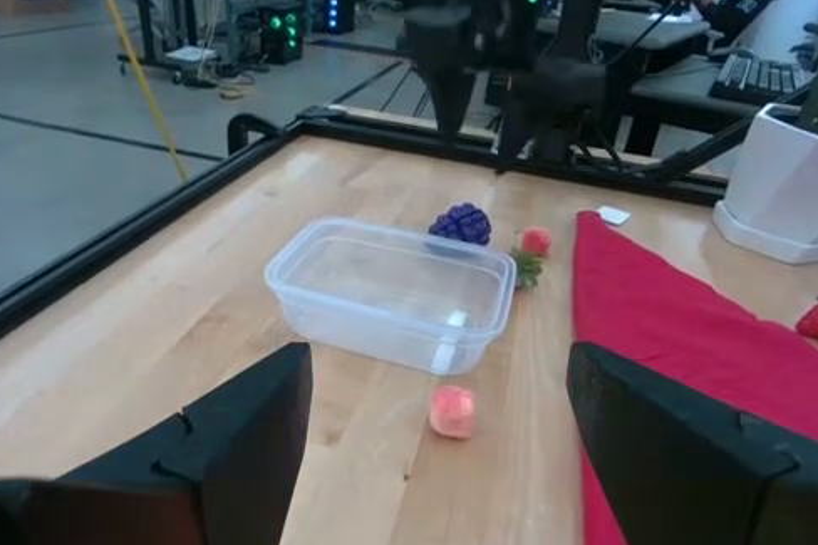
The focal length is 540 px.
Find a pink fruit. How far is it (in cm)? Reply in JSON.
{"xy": [451, 415], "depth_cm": 32.4}
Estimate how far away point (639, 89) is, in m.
1.041
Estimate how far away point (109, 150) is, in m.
2.983
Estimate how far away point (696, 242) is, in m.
0.608
